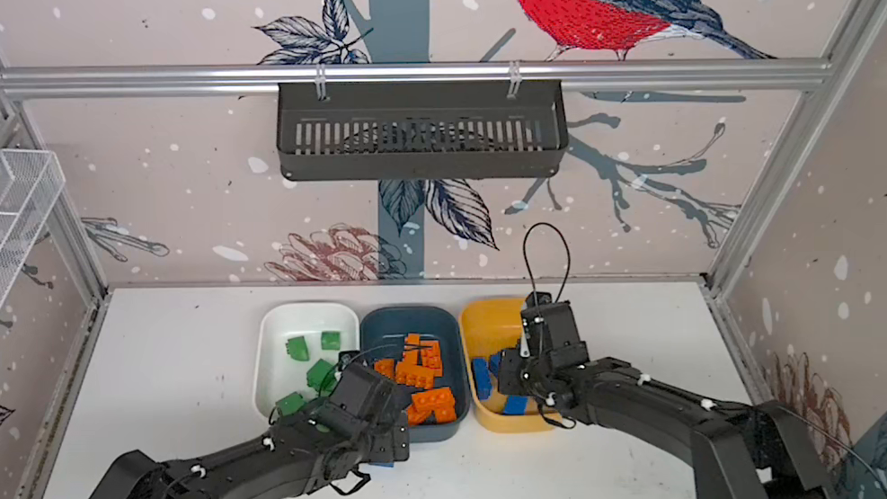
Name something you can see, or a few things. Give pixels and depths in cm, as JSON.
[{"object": "blue lego brick", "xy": [483, 396], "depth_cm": 105.4}, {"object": "orange lego brick", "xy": [439, 401], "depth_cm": 104.1}]
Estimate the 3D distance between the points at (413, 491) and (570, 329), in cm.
33.7
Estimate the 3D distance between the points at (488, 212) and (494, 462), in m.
0.454
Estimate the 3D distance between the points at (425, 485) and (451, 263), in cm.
46.4
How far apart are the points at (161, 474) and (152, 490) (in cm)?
1.9
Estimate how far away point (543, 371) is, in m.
0.830
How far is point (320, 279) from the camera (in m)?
1.271
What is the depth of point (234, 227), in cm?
118.4
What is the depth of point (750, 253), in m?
1.185
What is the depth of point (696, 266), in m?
1.253
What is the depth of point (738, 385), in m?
1.085
